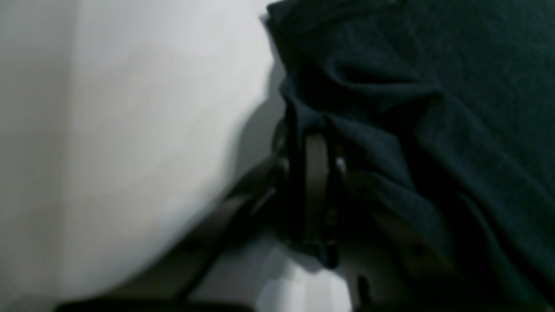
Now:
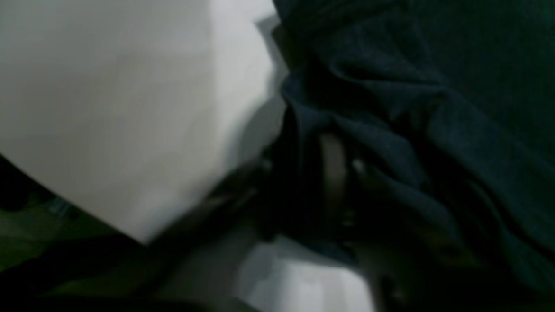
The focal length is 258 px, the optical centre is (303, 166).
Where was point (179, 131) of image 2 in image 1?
[28, 181]
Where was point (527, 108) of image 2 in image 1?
[462, 168]
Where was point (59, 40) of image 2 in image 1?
out of view
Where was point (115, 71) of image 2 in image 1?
out of view
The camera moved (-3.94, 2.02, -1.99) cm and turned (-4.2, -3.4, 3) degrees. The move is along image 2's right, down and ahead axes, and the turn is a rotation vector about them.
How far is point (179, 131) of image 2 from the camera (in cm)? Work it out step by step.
In image 1: (28, 181)
Lens distortion: too large to triangulate
Estimated depth ~ 12.2 cm
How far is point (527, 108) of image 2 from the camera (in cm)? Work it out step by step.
In image 1: (462, 168)
Lens distortion: small
Corrected for the turn = (462, 168) rotated by (4.2, 3.4, -3) degrees = (484, 140)
Shift in x = 484 - 527 = -43 px
Pixels from centre = 484 - 303 = 181 px
Depth = (focal length * move right - pixels from centre * move ahead) / shift = (258 * (-3.94) - 181 * (-1.99)) / (-43) = (-1016.52 - (-360.19)) / (-43) = -656.33 / (-43) = 15.3 cm
